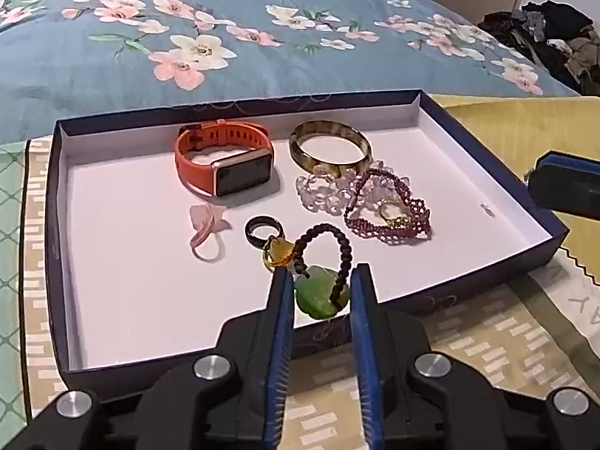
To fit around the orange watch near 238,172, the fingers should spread 6.2 cm.
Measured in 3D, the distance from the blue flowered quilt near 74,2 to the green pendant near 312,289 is 68.5 cm.
